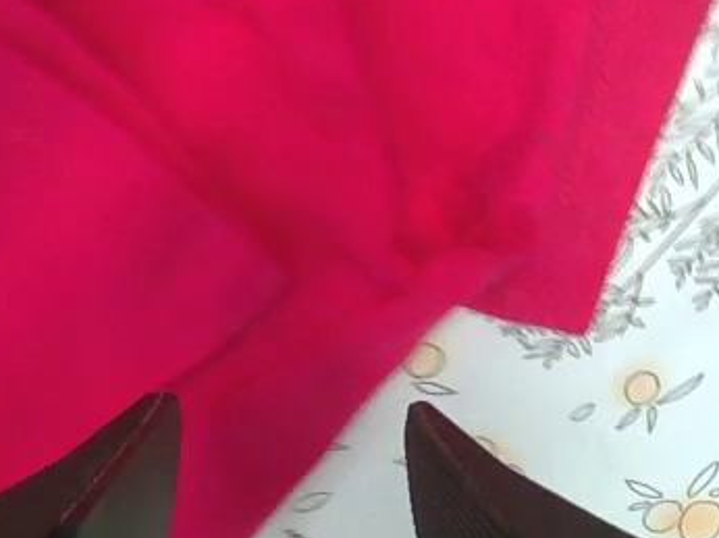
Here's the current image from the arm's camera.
Looking through the camera, pixel [666, 358] is about 8 in away.
From the lens, pixel [329, 169] is about 7 in away.
In camera coordinates, pixel [258, 7] has a depth of 6 in.
Seen from the camera, pixel [373, 167] lies at a depth of 7 in.
From where the picture was taken, pixel [165, 150] is about 7 in away.
The distance from the camera to pixel [717, 154] is 7 in.
